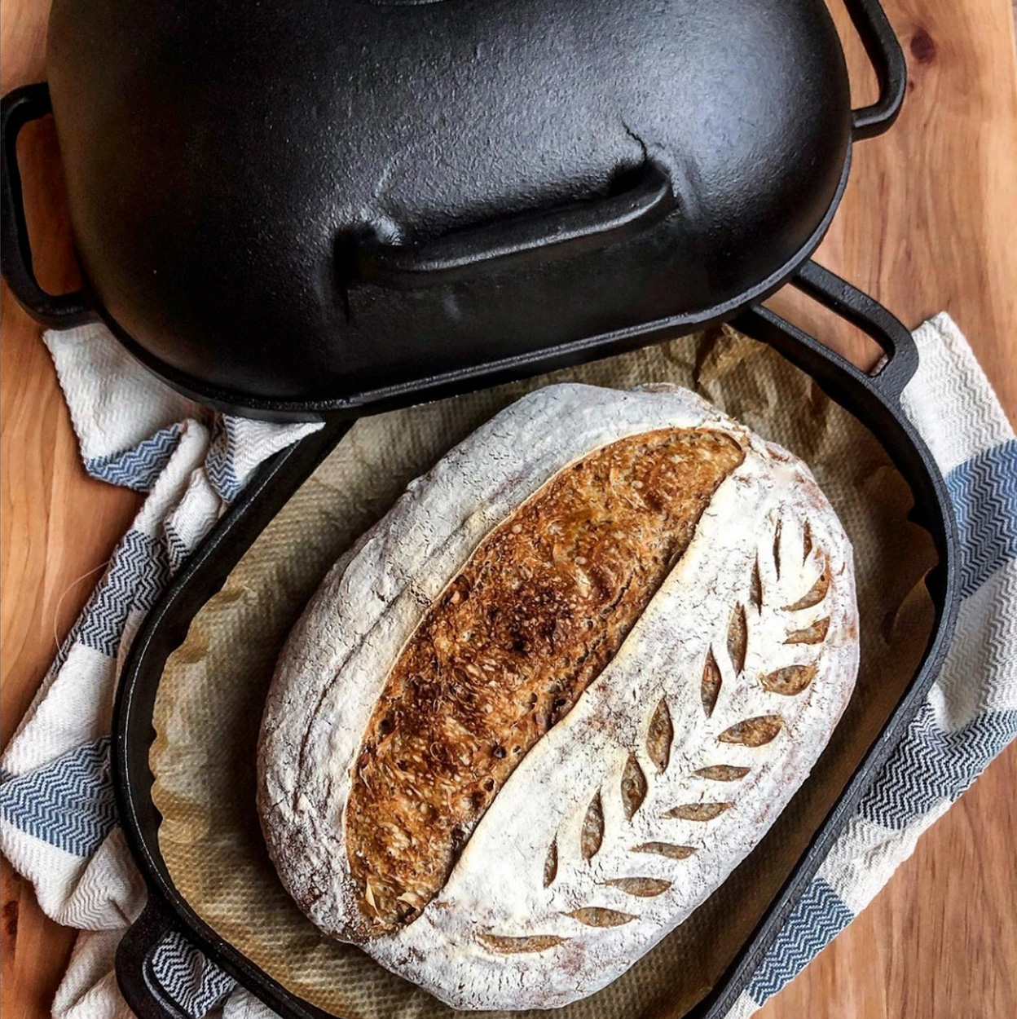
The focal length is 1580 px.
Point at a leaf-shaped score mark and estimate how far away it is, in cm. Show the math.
Position in the image: (520, 942)
Opposite edges: (480, 942), (569, 940)
Size in the image = sqrt((569 - 480)^2 + (942 - 940)^2) = 89 px
Physical size ≈ 3.3 cm
Depth = focal length * physical size / size in the image = 1580 * 3.3 / 89 = 58.6 cm
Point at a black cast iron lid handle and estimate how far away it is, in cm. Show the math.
Position in the image: (521, 236)
Opposite edges: (360, 275), (671, 199)
Size in the image = sqrt((671 - 360)^2 + (275 - 199)^2) = 320 px
Physical size ≈ 10.5 cm
Depth = focal length * physical size / size in the image = 1580 * 10.5 / 320 = 51.8 cm
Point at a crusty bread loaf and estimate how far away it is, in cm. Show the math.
Position in the image: (560, 696)
Opposite edges: (345, 936), (773, 447)
Size in the image = sqrt((773 - 345)^2 + (936 - 447)^2) = 650 px
Physical size ≈ 24.3 cm
Depth = focal length * physical size / size in the image = 1580 * 24.3 / 650 = 59.1 cm
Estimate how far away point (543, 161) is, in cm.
53.4
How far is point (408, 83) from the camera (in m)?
0.528
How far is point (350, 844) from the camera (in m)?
0.586
